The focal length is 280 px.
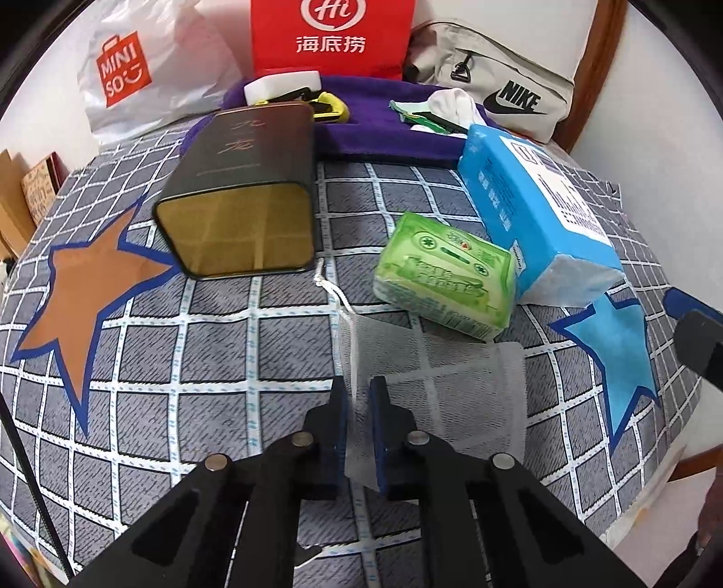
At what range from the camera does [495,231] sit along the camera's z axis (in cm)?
18.1

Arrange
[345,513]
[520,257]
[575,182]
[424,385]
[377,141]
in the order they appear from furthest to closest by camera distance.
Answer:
[575,182]
[377,141]
[520,257]
[424,385]
[345,513]

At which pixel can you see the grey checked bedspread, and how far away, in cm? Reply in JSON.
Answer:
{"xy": [225, 362], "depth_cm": 12.2}

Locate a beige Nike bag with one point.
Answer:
(510, 91)

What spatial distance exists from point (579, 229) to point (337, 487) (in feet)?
0.615

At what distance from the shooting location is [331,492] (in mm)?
65

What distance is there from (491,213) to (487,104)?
322 millimetres

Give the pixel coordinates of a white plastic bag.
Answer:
(135,76)

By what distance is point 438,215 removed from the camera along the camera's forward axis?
0.195 meters

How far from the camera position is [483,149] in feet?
0.577

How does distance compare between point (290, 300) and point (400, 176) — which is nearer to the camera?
point (290, 300)

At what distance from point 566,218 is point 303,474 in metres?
0.190

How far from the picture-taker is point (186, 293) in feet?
0.453

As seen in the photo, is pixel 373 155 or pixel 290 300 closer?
pixel 290 300

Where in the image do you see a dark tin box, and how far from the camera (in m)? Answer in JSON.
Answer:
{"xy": [244, 190], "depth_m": 0.101}

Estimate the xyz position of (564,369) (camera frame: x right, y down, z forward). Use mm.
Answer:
(133, 35, 140)

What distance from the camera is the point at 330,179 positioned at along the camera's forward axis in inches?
7.89

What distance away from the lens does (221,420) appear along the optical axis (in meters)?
0.109

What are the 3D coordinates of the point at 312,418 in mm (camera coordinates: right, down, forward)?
(-15, 36, 91)

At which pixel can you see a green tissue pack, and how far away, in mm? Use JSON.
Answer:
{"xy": [443, 276], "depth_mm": 132}

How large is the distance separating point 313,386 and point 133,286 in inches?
5.18

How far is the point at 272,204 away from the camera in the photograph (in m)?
0.111

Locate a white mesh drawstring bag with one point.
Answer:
[452,385]
